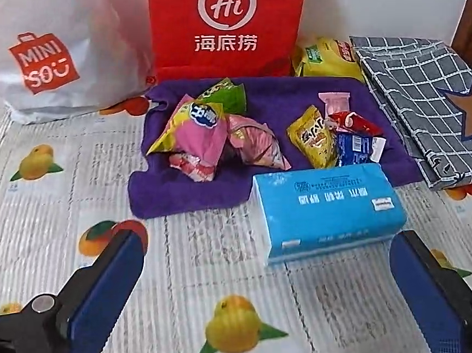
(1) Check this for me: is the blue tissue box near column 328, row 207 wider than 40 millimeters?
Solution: yes
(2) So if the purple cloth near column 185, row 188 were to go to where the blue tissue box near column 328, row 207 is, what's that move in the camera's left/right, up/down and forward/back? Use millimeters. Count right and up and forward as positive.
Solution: (152, -15, -29)
